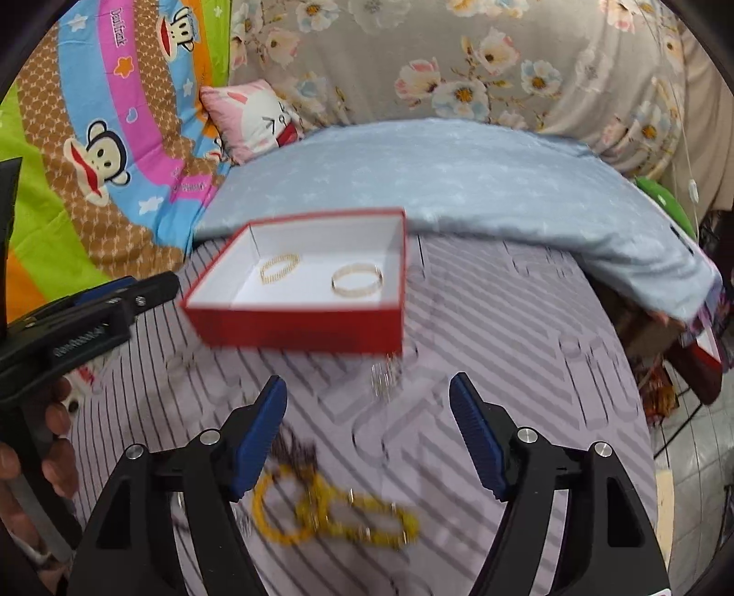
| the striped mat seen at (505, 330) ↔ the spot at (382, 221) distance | 0.204 meters |
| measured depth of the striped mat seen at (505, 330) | 0.266 meters |
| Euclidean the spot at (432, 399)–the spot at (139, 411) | 0.315 meters |
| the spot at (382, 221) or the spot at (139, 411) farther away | the spot at (382, 221) |
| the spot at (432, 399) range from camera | 0.225 meters |
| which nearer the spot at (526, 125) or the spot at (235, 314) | the spot at (235, 314) |
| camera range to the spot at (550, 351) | 0.238 meters |
